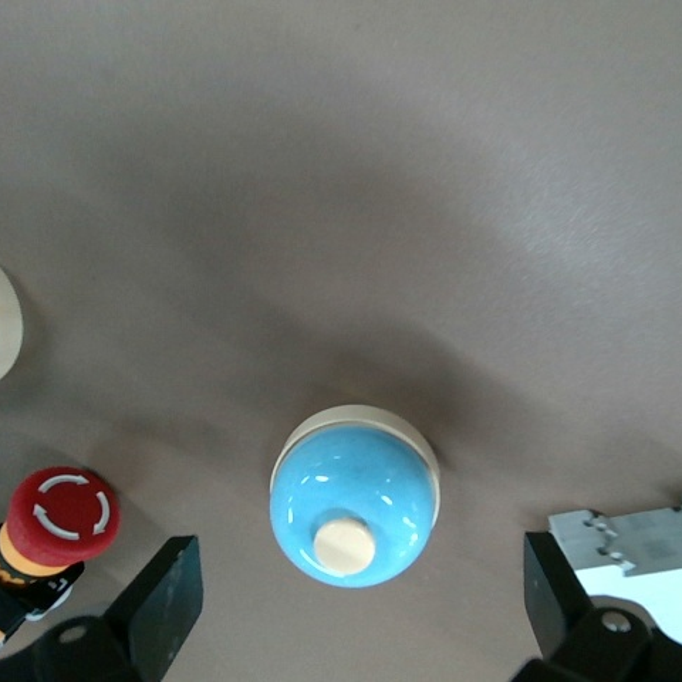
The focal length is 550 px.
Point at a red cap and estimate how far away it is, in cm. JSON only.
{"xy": [64, 512], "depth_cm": 19.7}
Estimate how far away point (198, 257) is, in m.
0.19
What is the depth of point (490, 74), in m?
0.17
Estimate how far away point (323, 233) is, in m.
0.19
